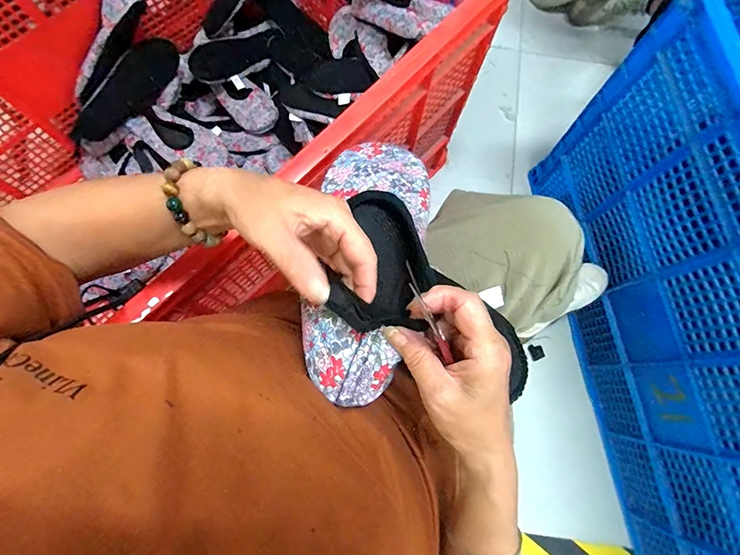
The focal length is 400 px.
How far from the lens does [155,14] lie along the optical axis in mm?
864

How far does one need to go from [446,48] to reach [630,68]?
391 mm

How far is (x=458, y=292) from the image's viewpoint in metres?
0.25

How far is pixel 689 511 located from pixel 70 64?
142.6 cm

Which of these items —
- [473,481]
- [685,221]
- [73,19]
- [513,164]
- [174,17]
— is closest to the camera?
[473,481]

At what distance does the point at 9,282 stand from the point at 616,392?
0.99 meters

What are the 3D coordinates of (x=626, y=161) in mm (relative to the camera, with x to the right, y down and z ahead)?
(463, -210, 722)

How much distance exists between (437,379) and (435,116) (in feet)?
1.94

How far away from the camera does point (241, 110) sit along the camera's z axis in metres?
0.91

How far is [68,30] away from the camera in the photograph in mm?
746

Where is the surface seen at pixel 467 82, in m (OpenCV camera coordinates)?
(0.175, -0.350, 0.716)

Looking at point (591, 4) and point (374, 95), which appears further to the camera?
point (591, 4)

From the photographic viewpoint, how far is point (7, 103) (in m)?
0.76

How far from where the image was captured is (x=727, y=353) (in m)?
0.59

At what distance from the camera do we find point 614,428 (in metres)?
0.86

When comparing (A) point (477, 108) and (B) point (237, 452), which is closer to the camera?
(B) point (237, 452)

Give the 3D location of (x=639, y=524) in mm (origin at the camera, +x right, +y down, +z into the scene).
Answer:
(558, 511, 826)

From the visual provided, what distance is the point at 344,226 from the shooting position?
0.834 ft

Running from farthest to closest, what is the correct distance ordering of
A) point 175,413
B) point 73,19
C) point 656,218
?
1. point 73,19
2. point 656,218
3. point 175,413

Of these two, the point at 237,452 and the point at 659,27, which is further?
the point at 659,27

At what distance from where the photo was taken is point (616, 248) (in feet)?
2.59

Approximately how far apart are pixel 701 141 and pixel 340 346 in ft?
2.06

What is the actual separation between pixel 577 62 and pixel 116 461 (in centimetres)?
139.0
